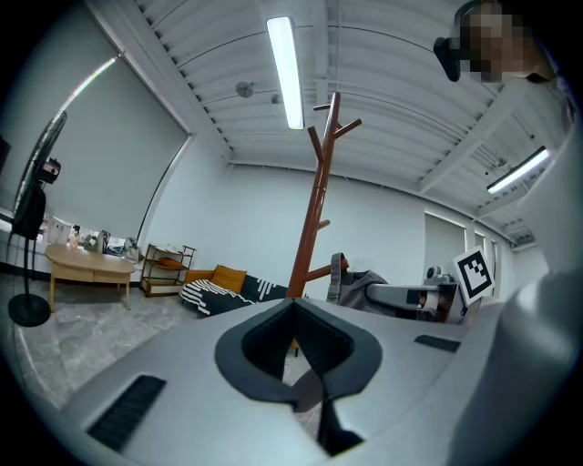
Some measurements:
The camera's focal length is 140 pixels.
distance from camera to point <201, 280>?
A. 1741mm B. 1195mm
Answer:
A
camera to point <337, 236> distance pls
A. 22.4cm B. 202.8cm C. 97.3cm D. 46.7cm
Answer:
B
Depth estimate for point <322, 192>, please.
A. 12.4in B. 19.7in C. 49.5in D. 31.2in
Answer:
A
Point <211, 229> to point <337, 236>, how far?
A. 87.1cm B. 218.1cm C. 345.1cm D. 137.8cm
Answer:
B
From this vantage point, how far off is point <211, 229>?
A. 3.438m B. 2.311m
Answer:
B
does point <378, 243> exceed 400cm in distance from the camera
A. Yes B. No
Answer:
B
